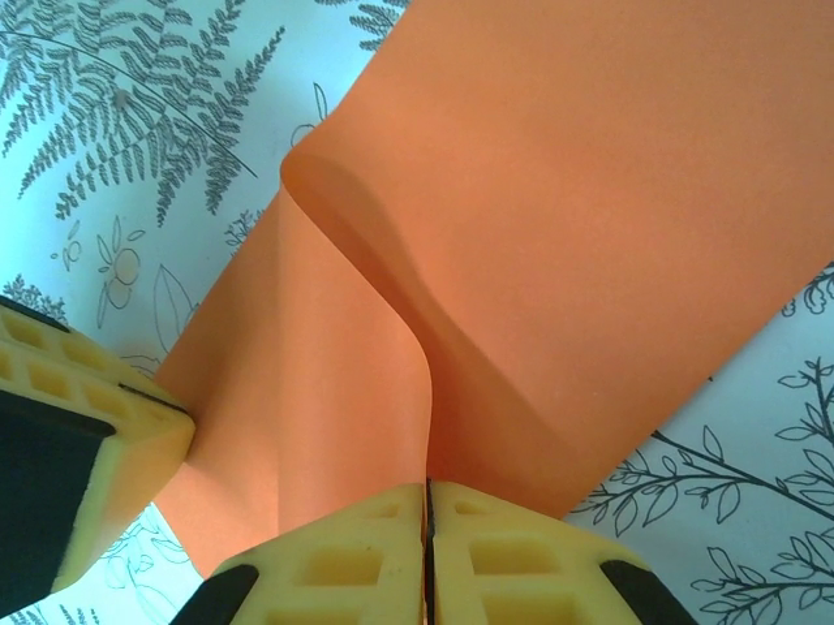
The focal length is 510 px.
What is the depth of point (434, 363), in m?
0.103
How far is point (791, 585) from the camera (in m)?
0.080
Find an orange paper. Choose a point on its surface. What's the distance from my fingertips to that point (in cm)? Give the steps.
Where the fingertips would meet: pixel (427, 505), depth: about 9.3 cm
Orange paper: pixel (560, 201), depth: about 9.5 cm
Forward = object depth - fingertip depth = 9.5 - 9.3 = 0.2 cm
Right of the fingertips: about 2.5 cm
Down from the fingertips: about -5.6 cm
Total distance = sqrt(forward^2 + right^2 + down^2) = sqrt(0.2^2 + 2.5^2 + (-5.6)^2) = 6.1 cm
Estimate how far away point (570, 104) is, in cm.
9.6
